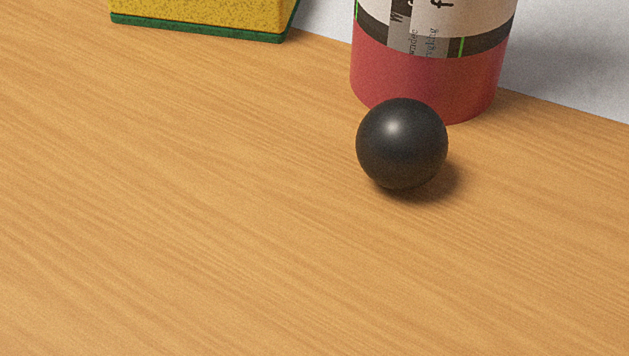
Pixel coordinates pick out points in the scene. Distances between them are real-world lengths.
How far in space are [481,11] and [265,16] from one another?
12.6 cm

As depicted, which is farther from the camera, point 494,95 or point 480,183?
point 494,95

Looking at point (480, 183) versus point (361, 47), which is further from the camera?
point (361, 47)

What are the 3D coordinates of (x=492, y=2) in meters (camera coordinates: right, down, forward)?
(0.076, -0.075, 0.316)

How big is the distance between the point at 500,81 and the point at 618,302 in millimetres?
143

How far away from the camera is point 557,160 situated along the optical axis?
1.124 feet

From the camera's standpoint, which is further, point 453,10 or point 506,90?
point 506,90

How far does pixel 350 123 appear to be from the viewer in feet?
1.177

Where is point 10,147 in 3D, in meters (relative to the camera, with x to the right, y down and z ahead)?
(-0.140, -0.014, 0.341)

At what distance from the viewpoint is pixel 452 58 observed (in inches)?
13.01

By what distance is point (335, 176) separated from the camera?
0.332 metres

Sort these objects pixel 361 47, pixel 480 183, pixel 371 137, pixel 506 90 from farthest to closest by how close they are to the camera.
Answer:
pixel 506 90, pixel 361 47, pixel 480 183, pixel 371 137

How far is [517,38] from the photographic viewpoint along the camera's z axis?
416 millimetres

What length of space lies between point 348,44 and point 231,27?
0.065 meters

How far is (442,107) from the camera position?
350mm

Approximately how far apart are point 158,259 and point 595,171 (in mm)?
198

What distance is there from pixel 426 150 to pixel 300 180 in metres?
0.061

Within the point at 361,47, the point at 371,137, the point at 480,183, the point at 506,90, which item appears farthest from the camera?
the point at 506,90

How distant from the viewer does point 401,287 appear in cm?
28.8

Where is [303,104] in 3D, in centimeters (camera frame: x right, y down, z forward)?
(-0.5, -3.6, 36.8)

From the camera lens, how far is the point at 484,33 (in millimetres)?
327

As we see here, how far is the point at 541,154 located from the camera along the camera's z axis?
1.133 ft

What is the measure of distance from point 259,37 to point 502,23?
0.136 metres
